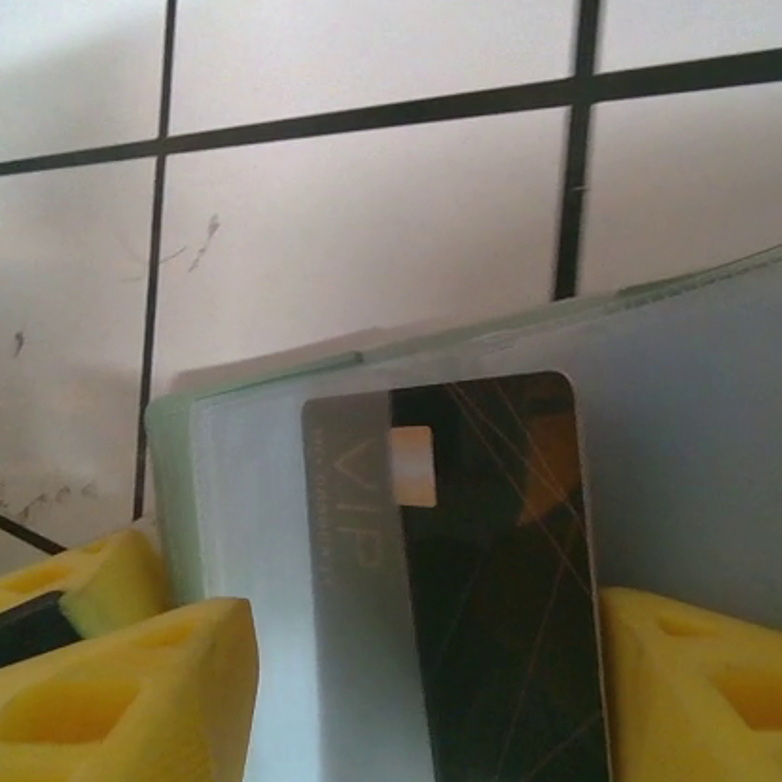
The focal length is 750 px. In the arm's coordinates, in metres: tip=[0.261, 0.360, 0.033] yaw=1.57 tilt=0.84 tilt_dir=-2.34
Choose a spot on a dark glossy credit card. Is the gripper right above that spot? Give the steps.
Dark glossy credit card: at (461, 578)
Going straight down, the gripper lands at: (453, 621)
Error right in the image: about 0.001 m
Error up in the image: about 0.006 m
Image right, in the arm's axes = (cos(yaw), sin(yaw)) = (cos(1.57), sin(1.57)) = (0.001, 1.000)
Image up, in the arm's axes = (-sin(yaw), cos(yaw)) = (-1.000, 0.001)
Move = error right * image right + error up * image up = 0.001 * (0.001, 1.000) + 0.006 * (-1.000, 0.001) = (-0.006, 0.001) m
Target = tip + move = (0.261, 0.360) + (-0.006, 0.001) = (0.255, 0.361) m
Length of the move = sqrt((-0.006)^2 + 0.001^2) = 0.006 m
Lined up (within 0.02 m)? 0.006 < 0.02, so yes
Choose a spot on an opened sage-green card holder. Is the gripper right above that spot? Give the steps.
Opened sage-green card holder: at (177, 464)
Going straight down, the gripper lands at: (453, 621)
Error right in the image: about -0.075 m
Error up in the image: about 0.019 m
Image right, in the arm's axes = (cos(yaw), sin(yaw)) = (cos(1.57), sin(1.57)) = (0.001, 1.000)
Image up, in the arm's axes = (-sin(yaw), cos(yaw)) = (-1.000, 0.001)
Move = error right * image right + error up * image up = -0.075 * (0.001, 1.000) + 0.019 * (-1.000, 0.001) = (-0.019, -0.075) m
Target = tip + move = (0.261, 0.360) + (-0.019, -0.075) = (0.242, 0.285) m
Length of the move = sqrt((-0.019)^2 + (-0.075)^2) = 0.077 m
Lined up (within 0.02 m)? 0.077 >= 0.02, so no
